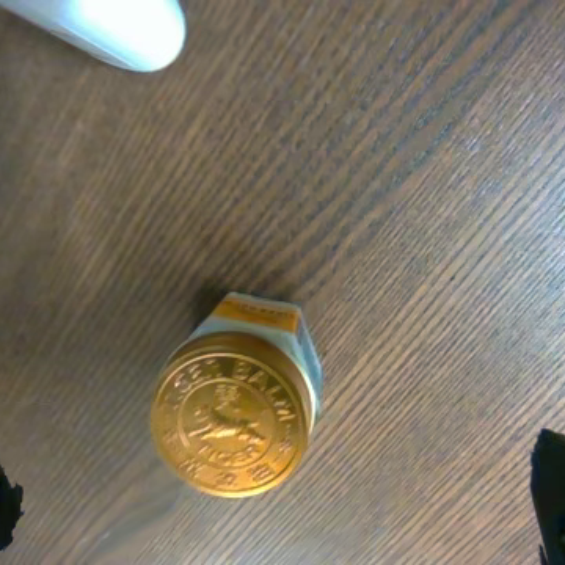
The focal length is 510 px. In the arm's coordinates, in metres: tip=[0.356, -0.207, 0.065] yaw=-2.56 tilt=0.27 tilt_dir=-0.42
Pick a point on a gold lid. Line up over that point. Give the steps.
Gold lid: at (231, 415)
Spot straight below the gripper: (261, 412)
Gap right in the picture: about -0.007 m
Gap up in the picture: about -0.001 m
Picture right, in the arm's axes = (cos(yaw), sin(yaw)) = (cos(-2.56), sin(-2.56)) = (-0.836, -0.549)
Picture up, in the arm's axes = (-sin(yaw), cos(yaw)) = (0.549, -0.836)
Move = gap right * picture right + gap up * picture up = -0.007 * (-0.836, -0.549) + (-0.001) * (0.549, -0.836) = (0.005, 0.005) m
Target = tip + move = (0.356, -0.207) + (0.005, 0.005) = (0.361, -0.202) m
Length of the move = sqrt(0.005^2 + 0.005^2) = 0.007 m
Lined up before the move (within 0.02 m)? 0.007 < 0.02, so yes
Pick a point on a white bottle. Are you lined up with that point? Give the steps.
White bottle: at (127, 30)
Spot straight below the gripper: (261, 412)
Gap right in the picture: about -0.036 m
Gap up in the picture: about 0.089 m
Picture right, in the arm's axes = (cos(yaw), sin(yaw)) = (cos(-2.56), sin(-2.56)) = (-0.836, -0.549)
Picture up, in the arm's axes = (-sin(yaw), cos(yaw)) = (0.549, -0.836)
Move = gap right * picture right + gap up * picture up = -0.036 * (-0.836, -0.549) + 0.089 * (0.549, -0.836) = (0.079, -0.055) m
Target = tip + move = (0.356, -0.207) + (0.079, -0.055) = (0.435, -0.262) m
Length of the move = sqrt(0.079^2 + (-0.055)^2) = 0.096 m
Lined up (within 0.02 m)? 0.096 >= 0.02, so no
